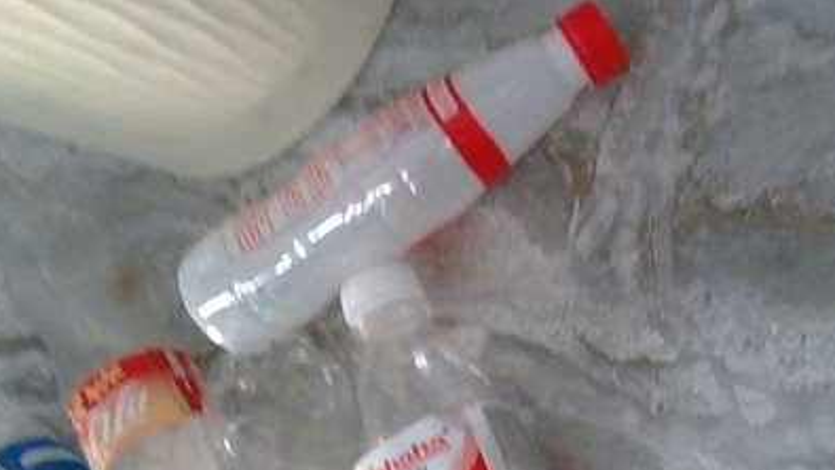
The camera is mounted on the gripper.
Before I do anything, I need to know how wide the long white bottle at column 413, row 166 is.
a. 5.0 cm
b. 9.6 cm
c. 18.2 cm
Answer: a. 5.0 cm
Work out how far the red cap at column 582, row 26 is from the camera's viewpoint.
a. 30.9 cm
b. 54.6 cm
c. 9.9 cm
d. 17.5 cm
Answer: a. 30.9 cm
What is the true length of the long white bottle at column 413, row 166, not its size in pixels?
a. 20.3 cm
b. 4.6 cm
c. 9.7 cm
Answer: a. 20.3 cm
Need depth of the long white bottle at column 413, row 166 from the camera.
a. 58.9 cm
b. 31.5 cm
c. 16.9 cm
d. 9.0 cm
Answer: b. 31.5 cm
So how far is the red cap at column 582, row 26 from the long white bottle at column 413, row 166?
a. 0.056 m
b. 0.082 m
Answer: b. 0.082 m
